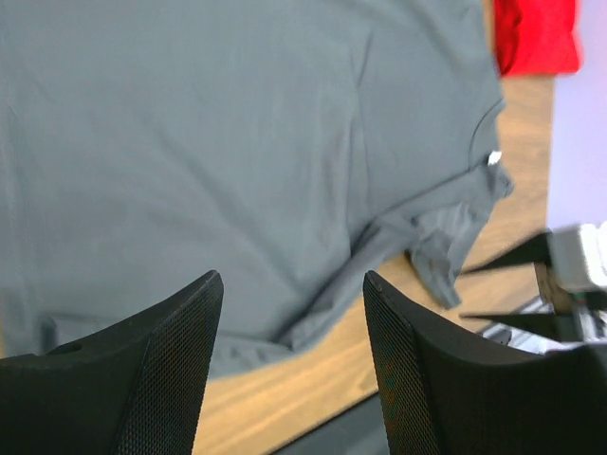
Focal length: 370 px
How far are the gripper fingertips from the grey cloth seen at (277,144)?
A. 26.7 cm
B. 10.0 cm
C. 16.3 cm
C
